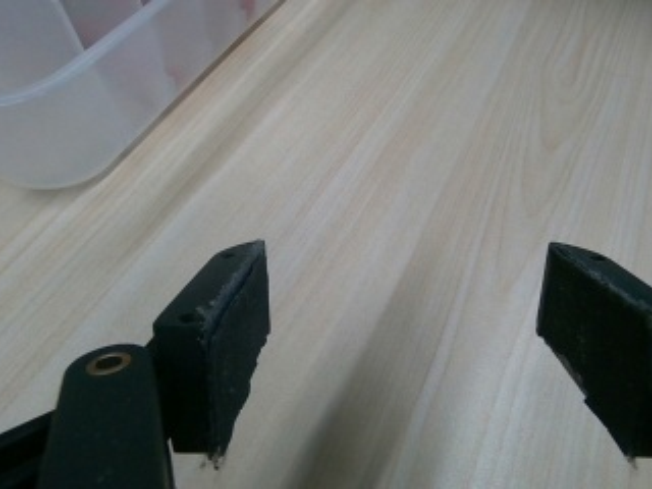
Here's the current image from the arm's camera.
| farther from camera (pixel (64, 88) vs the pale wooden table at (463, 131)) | The pale wooden table at (463, 131) |
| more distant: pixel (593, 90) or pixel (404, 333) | Pixel (593, 90) |
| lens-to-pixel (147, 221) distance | 16.3 centimetres |
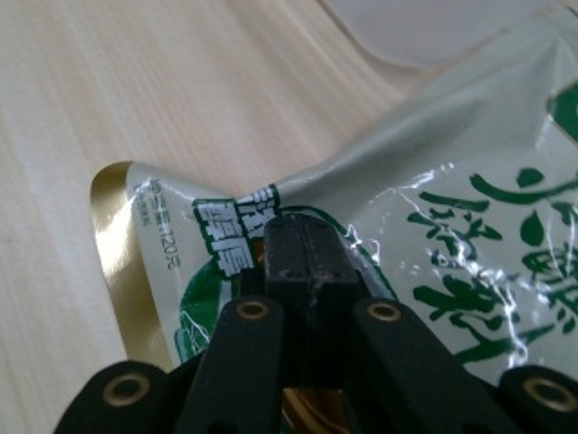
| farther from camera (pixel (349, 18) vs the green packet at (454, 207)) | Pixel (349, 18) |
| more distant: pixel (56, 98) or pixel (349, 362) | Pixel (56, 98) |
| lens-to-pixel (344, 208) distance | 10.1 centimetres |
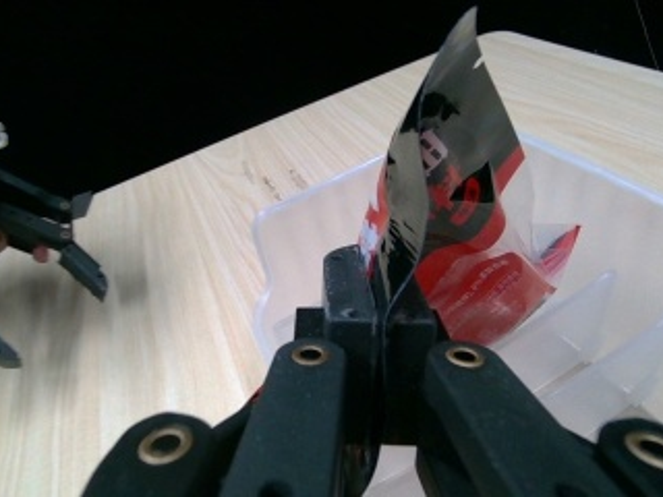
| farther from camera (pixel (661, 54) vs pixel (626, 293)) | Pixel (661, 54) |
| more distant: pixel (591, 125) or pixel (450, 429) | Pixel (591, 125) |
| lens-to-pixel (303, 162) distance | 41.2 centimetres |
